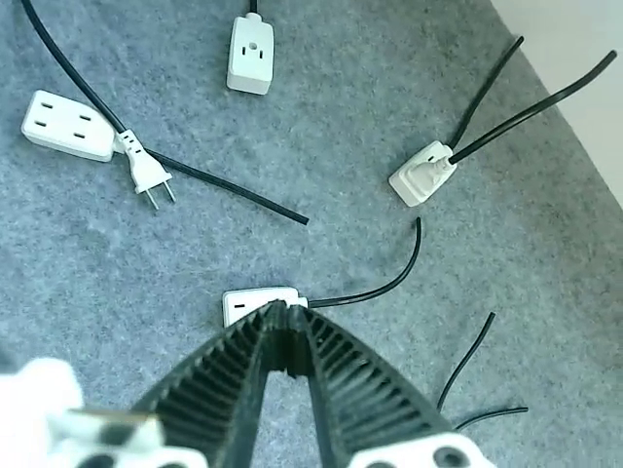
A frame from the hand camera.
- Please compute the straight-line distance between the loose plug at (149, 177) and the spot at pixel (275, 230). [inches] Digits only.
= 3.8
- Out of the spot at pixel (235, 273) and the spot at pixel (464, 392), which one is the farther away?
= spot at pixel (464, 392)
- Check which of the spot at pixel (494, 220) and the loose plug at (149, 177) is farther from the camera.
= spot at pixel (494, 220)
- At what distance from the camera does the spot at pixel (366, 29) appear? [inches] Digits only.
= 15.5
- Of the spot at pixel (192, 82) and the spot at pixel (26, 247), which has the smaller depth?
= spot at pixel (26, 247)
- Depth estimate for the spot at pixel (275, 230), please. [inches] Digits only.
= 13.2
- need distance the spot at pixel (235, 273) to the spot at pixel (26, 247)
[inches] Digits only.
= 5.2
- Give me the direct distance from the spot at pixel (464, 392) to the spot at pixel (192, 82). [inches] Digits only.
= 13.1
